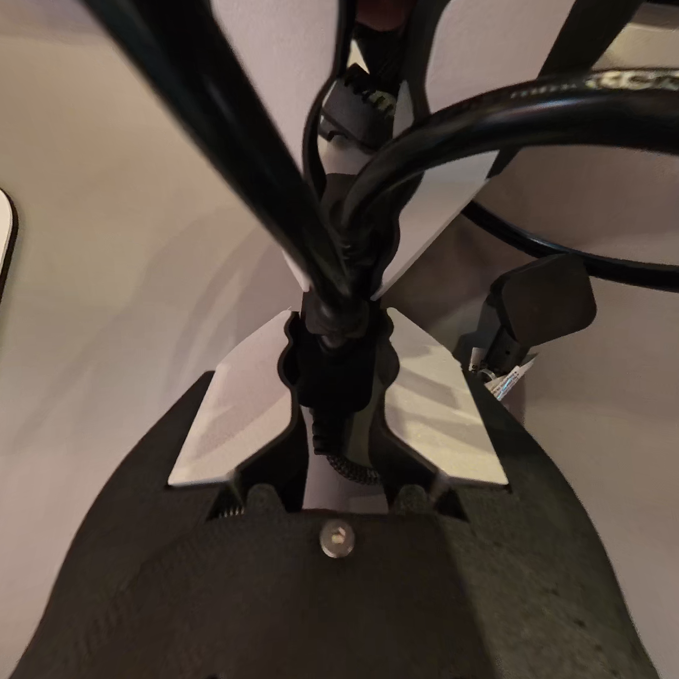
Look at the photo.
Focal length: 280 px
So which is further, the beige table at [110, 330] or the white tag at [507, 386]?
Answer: The beige table.
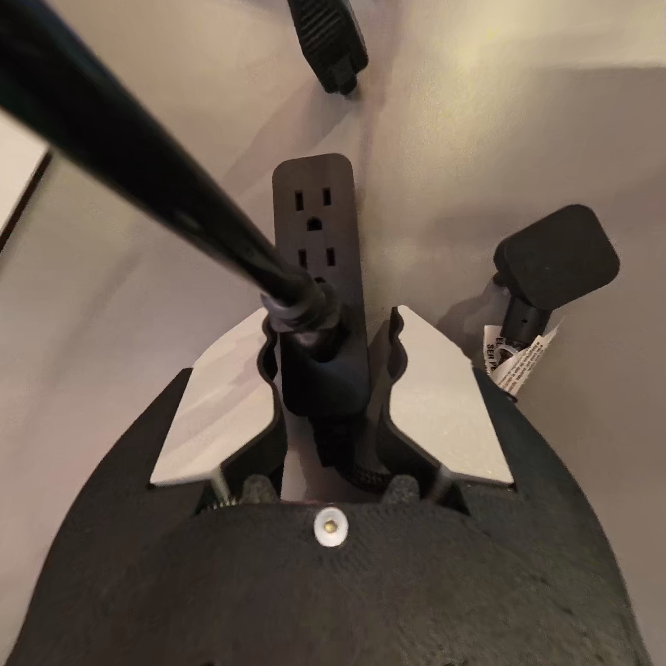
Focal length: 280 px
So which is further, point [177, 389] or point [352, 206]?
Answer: Point [352, 206].
